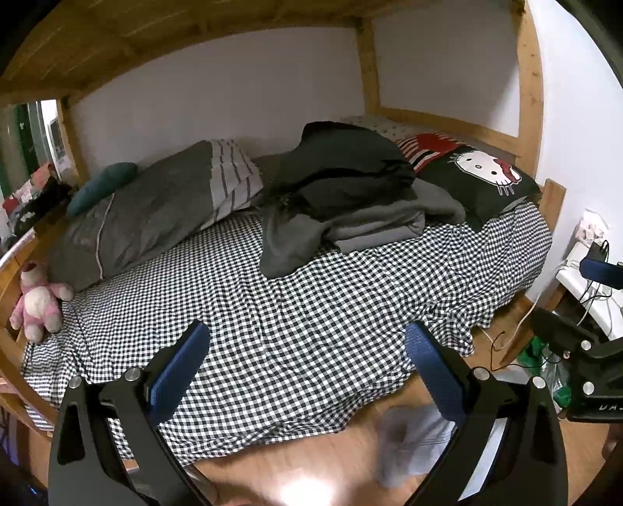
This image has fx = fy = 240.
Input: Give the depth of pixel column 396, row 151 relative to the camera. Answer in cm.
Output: 43.2 cm.
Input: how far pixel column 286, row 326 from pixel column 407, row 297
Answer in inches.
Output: 9.0 in.
